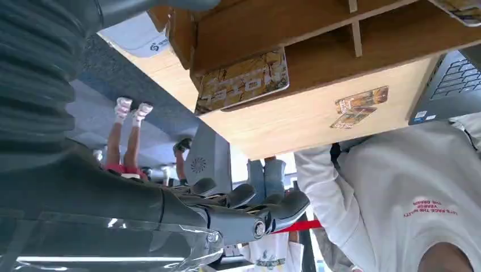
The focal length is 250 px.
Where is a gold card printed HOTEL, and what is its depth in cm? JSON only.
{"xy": [244, 80], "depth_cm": 13.7}
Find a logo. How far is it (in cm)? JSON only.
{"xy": [154, 47], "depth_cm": 26.0}
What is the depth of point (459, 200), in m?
0.581
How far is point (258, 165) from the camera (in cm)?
184.1
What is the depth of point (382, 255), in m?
0.620
